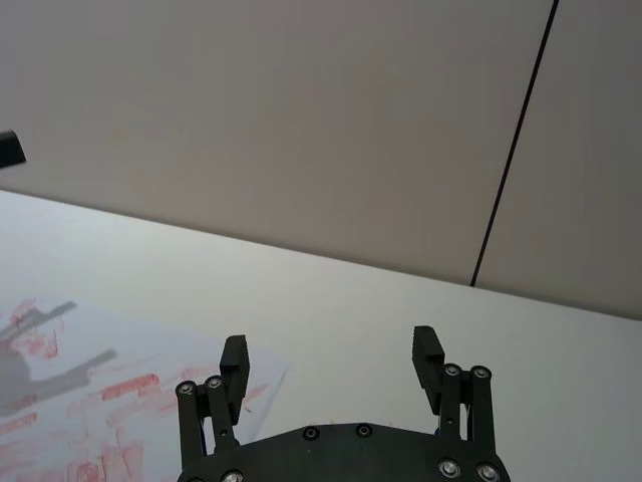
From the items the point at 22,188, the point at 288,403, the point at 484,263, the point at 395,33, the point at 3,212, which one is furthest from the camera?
the point at 22,188

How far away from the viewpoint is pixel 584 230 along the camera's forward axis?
381 millimetres

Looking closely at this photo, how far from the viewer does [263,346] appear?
36.7cm

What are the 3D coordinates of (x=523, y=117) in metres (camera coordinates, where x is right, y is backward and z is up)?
(0.181, -0.356, 0.112)

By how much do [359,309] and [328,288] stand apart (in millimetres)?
46

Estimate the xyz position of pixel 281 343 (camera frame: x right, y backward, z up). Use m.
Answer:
(-0.039, -0.370, -0.096)

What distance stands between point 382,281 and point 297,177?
154 millimetres

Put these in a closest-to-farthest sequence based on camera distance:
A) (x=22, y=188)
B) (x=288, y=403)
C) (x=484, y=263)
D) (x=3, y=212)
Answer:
(x=288, y=403), (x=484, y=263), (x=3, y=212), (x=22, y=188)

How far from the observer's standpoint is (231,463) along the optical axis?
104 millimetres

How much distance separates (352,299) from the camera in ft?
1.387

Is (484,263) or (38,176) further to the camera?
(38,176)

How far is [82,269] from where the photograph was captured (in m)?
0.448

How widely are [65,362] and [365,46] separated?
0.394m

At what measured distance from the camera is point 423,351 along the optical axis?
0.163 metres

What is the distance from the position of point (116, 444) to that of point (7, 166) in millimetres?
230

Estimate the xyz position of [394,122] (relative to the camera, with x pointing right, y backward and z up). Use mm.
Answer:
(72, -393, 119)

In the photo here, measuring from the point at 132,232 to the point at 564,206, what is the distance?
50.5 centimetres

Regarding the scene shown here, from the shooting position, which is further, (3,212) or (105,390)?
(3,212)

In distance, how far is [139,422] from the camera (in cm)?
29.6

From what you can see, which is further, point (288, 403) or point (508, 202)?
point (508, 202)

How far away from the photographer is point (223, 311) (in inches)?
15.87

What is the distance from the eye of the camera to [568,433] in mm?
300

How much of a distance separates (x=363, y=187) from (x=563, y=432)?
0.284m
